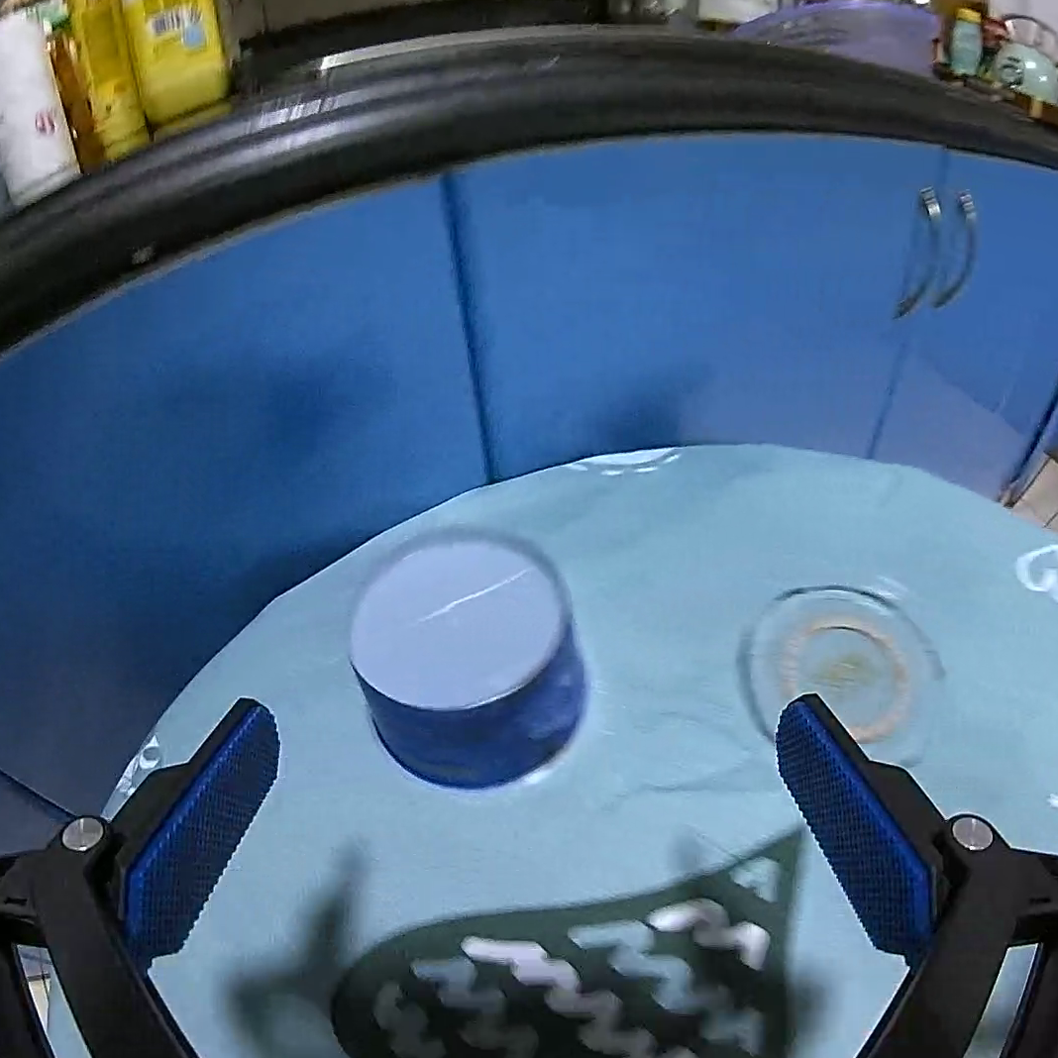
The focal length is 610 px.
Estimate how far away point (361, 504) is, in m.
0.277
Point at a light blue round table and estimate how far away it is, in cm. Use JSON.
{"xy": [678, 549], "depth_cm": 25.9}
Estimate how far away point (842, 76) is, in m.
0.240
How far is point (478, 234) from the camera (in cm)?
21.7
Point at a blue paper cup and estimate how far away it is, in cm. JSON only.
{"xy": [467, 673], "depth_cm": 16.8}
